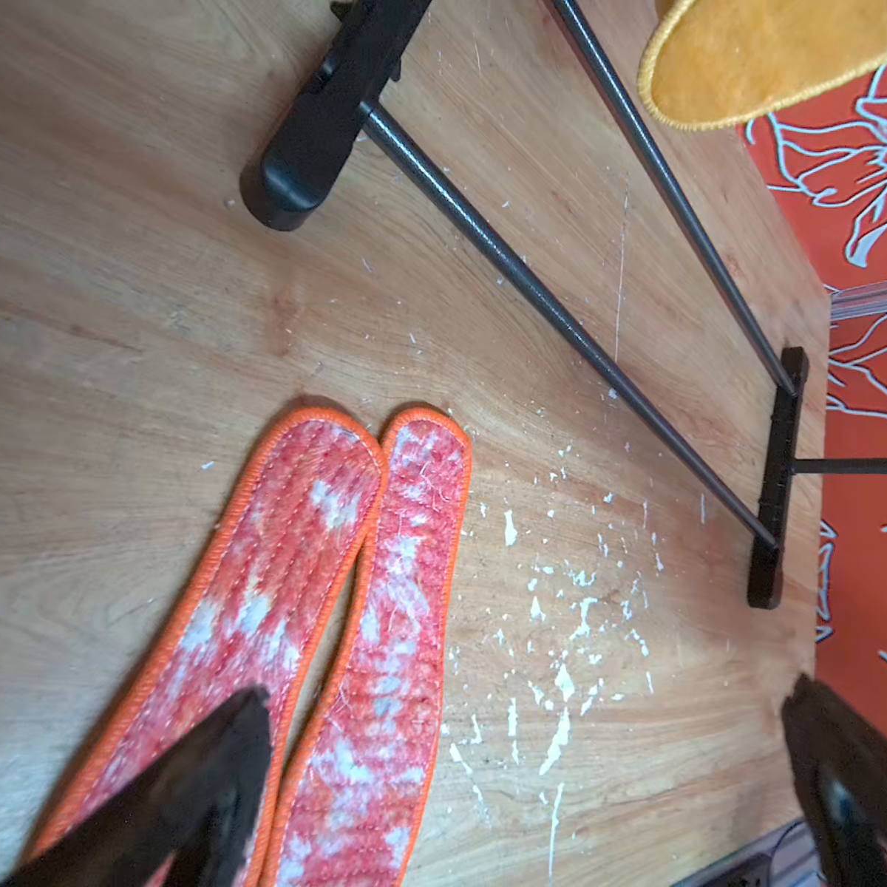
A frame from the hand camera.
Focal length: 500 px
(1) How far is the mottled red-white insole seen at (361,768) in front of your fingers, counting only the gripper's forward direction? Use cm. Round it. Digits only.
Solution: 7
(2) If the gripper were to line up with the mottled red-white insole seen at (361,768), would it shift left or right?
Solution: left
